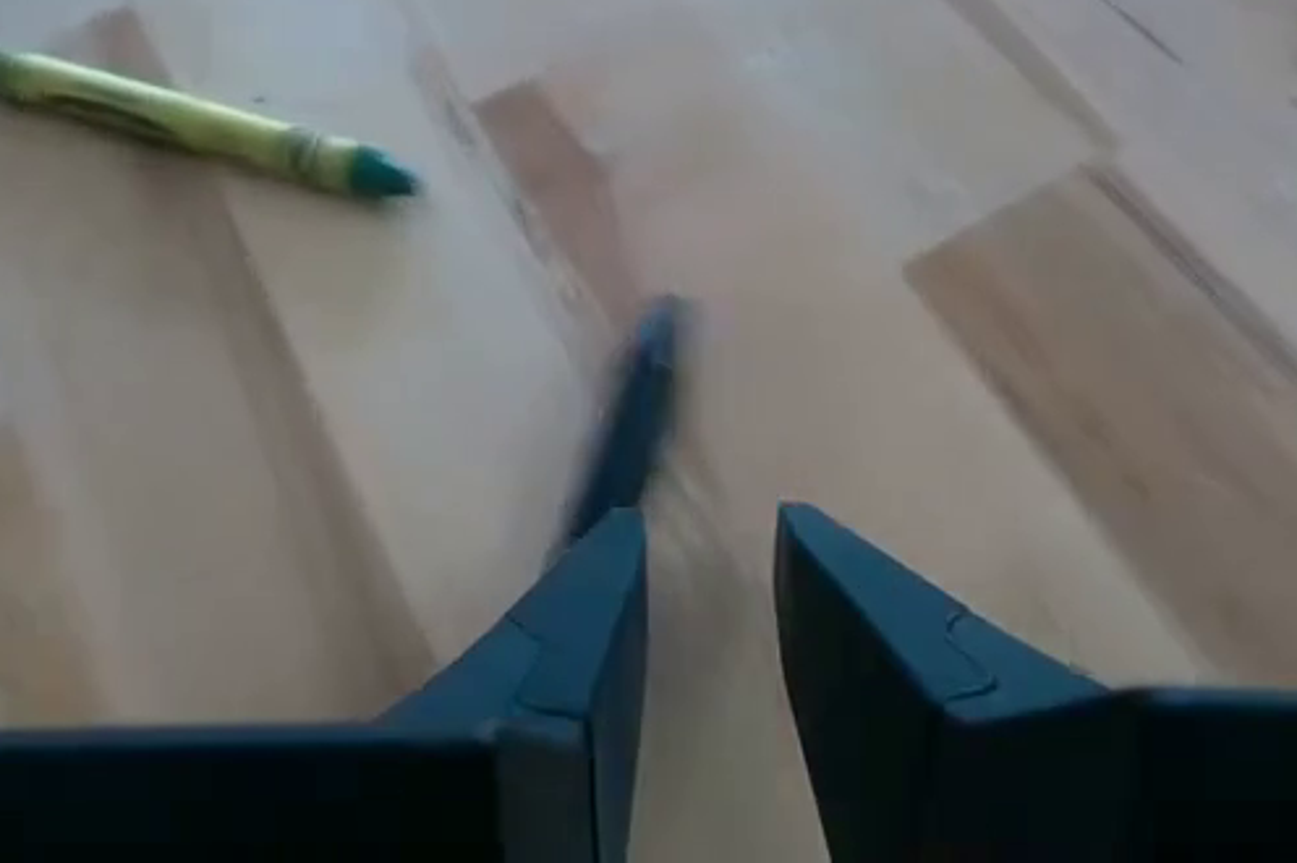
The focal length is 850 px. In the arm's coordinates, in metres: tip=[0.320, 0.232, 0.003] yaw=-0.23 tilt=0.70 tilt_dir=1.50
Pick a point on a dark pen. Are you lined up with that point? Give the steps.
Dark pen: pixel (631, 419)
Spot straight below the gripper: (714, 555)
Gap right in the image ≈ -0.011 m
Gap up in the image ≈ 0.018 m
Image right, in the arm's axes = (cos(yaw), sin(yaw)) = (cos(-0.23), sin(-0.23)) = (0.974, -0.228)
Image up, in the arm's axes = (-sin(yaw), cos(yaw)) = (0.228, 0.974)
Move = gap right × image right + gap up × image up = -0.011 × (0.974, -0.228) + 0.018 × (0.228, 0.974) = (-0.007, 0.020) m
Target = tip + move = (0.320, 0.232) + (-0.007, 0.020) = (0.313, 0.252) m
Length of the move = √((-0.007)² + 0.020²) = 0.021 m
Lined up (within 0.02 m)? 0.021 ≥ 0.02, so no
